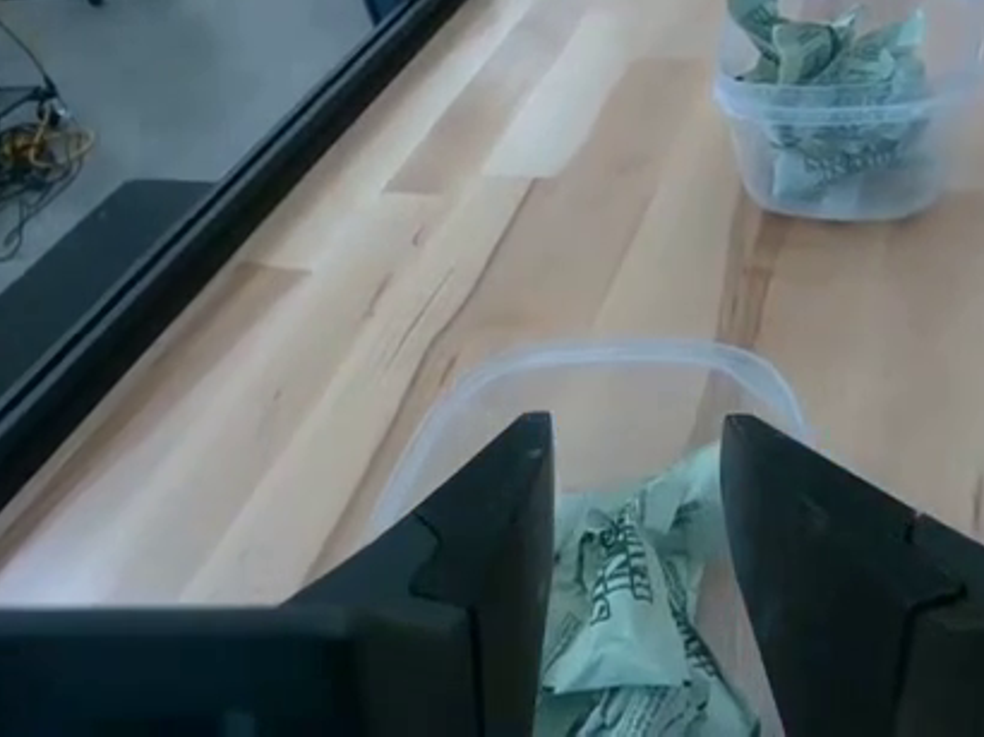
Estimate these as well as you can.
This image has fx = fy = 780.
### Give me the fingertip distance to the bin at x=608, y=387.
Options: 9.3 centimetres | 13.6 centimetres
13.6 centimetres

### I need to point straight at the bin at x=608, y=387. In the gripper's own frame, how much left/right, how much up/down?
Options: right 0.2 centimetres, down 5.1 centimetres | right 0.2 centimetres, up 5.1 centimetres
right 0.2 centimetres, down 5.1 centimetres

